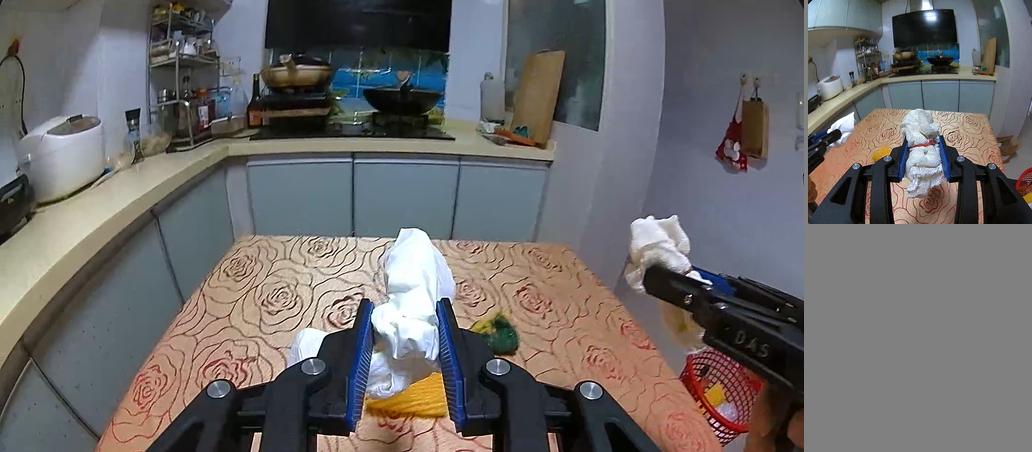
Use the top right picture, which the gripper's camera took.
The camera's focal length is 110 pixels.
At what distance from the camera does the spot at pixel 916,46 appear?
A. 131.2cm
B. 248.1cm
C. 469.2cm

A

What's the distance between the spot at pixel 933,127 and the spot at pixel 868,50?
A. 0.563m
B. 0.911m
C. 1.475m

C

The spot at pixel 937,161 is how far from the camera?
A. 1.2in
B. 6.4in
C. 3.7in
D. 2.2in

C

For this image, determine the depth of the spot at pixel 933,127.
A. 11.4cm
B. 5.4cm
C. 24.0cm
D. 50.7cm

A

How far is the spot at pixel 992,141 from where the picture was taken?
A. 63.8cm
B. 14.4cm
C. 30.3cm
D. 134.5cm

C

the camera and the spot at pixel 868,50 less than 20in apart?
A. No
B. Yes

A

